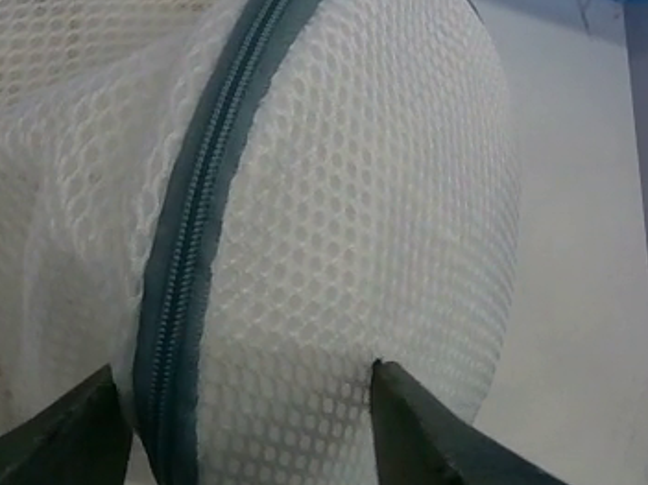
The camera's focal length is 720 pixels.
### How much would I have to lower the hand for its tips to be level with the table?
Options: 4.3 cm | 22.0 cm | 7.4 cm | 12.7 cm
12.7 cm

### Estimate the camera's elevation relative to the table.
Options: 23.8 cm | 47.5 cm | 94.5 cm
23.8 cm

